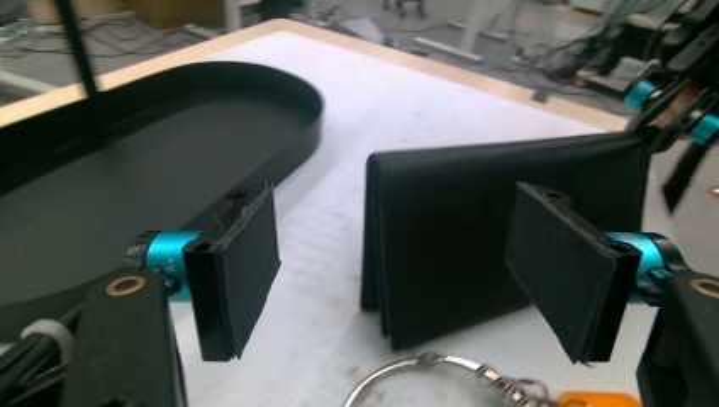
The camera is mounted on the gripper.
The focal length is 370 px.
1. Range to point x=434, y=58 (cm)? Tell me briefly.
Point x=434, y=58 has a depth from the camera of 244.3 centimeters.
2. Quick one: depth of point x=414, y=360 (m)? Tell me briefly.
Point x=414, y=360 sits 0.185 meters from the camera.
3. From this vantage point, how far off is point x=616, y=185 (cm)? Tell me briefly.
Point x=616, y=185 sits 21.1 centimeters from the camera.
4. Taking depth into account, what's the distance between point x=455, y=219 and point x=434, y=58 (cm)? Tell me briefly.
A straight line from point x=455, y=219 to point x=434, y=58 would be 250.6 centimeters long.
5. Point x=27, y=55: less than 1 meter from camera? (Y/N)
N
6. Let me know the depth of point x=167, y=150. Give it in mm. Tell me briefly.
Measured from the camera, point x=167, y=150 is 293 millimeters away.
